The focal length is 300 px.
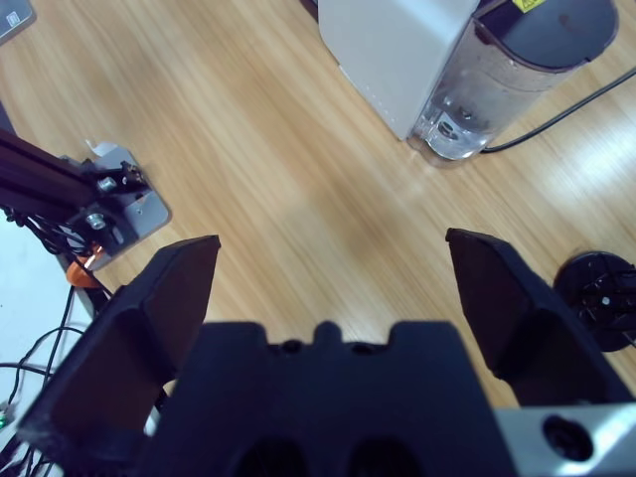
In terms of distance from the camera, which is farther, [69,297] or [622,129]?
[622,129]

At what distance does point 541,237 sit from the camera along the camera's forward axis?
1.110ft

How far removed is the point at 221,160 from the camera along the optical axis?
34.9cm

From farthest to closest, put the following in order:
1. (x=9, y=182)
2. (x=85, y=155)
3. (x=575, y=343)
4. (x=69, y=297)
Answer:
(x=85, y=155)
(x=69, y=297)
(x=9, y=182)
(x=575, y=343)

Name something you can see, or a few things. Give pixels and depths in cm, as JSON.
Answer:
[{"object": "black round stand", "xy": [601, 299], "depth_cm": 31.6}]

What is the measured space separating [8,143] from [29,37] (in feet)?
1.023

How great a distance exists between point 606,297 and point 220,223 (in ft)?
1.437

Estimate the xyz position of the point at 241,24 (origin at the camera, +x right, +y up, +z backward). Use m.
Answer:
(-0.108, 0.293, -0.375)

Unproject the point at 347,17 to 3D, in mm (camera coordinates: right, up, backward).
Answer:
(21, 235, -293)

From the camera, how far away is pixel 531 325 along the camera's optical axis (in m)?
0.074

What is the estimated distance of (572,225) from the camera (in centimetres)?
34.0

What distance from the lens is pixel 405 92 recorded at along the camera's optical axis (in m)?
0.287

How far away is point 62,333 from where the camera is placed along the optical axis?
0.322 metres

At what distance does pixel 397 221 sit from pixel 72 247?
0.351 meters

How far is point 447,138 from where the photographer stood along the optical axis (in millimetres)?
299

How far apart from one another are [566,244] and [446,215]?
142 millimetres

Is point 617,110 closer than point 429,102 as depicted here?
No

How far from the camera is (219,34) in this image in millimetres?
373
